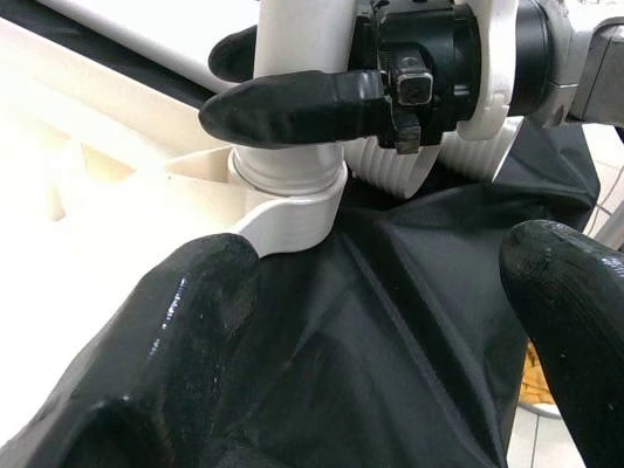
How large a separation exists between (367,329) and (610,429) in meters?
0.121

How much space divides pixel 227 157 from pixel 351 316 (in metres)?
0.087

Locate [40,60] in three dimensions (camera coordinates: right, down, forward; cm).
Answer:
(-13.5, -8.6, 23.6)

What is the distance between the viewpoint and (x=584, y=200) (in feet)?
0.873

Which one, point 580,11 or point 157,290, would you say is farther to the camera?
point 580,11

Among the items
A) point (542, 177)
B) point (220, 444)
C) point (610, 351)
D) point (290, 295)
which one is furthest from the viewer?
point (542, 177)

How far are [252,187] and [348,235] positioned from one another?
5.1 centimetres

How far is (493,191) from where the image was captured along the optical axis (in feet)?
0.808

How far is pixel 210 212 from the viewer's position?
0.638 ft

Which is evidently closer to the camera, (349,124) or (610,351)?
(610,351)

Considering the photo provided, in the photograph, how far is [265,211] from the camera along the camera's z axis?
184mm

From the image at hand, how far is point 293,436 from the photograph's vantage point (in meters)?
0.148

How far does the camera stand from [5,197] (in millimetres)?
194

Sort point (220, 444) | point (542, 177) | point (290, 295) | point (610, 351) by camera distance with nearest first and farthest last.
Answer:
point (610, 351) → point (220, 444) → point (290, 295) → point (542, 177)

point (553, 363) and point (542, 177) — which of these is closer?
point (553, 363)

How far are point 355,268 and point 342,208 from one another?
0.038m

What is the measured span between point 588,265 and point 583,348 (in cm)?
1.3

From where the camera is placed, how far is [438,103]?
0.165 meters

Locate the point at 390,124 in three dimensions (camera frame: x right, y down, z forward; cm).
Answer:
(2.8, -3.9, 16.3)

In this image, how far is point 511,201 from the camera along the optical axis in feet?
0.814

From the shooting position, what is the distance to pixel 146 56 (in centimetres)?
30.0

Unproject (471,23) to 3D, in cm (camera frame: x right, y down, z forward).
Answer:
(5.6, -7.4, 15.9)
